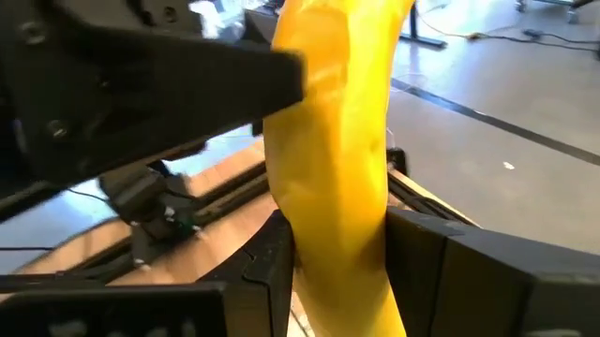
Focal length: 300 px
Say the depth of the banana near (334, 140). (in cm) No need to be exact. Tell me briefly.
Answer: 9 cm, roughly.
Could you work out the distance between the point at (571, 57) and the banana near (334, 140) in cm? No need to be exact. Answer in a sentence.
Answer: I get 301 cm.
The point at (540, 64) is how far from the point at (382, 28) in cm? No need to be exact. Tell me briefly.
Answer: Just about 289 cm.
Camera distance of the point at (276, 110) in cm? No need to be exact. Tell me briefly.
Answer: Somewhere near 8 cm.
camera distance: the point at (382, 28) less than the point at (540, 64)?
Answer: yes
